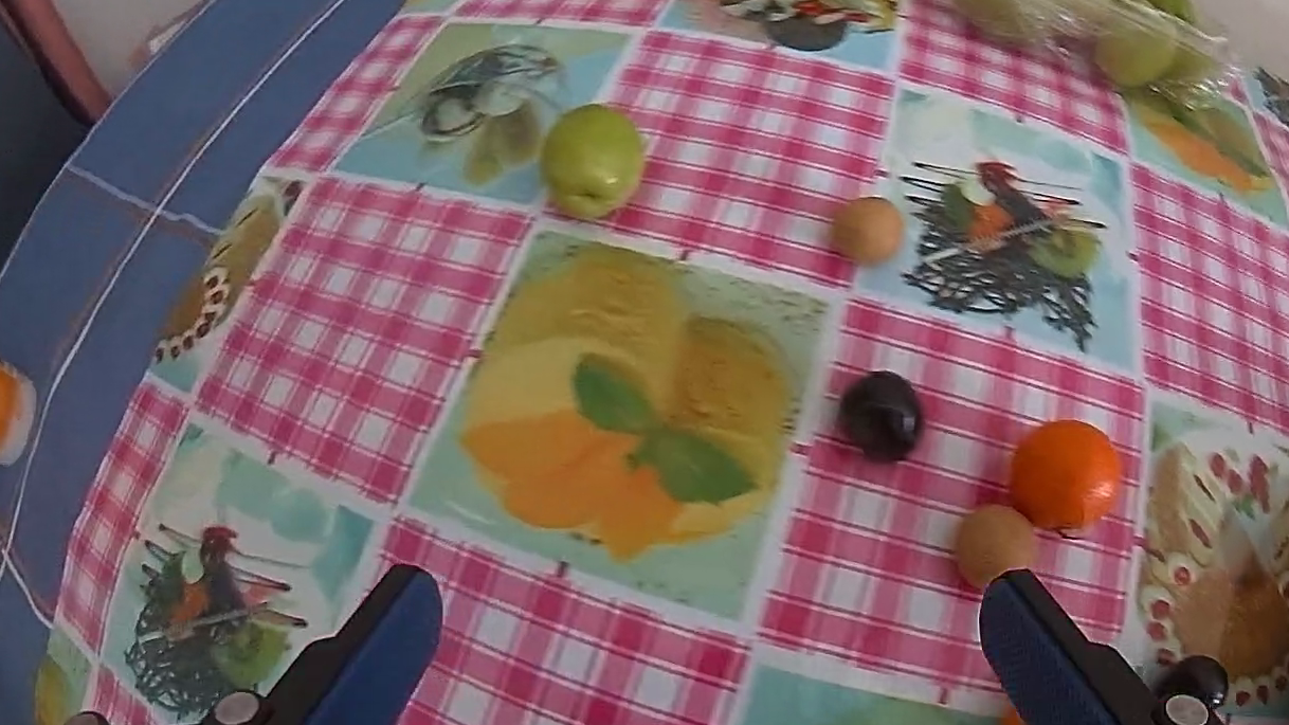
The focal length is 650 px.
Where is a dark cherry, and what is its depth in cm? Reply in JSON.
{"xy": [879, 415], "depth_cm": 18.3}
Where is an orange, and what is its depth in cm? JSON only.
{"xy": [1067, 472], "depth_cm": 16.4}
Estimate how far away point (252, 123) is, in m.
0.281
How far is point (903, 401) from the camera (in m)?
0.183
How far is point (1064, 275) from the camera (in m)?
0.227
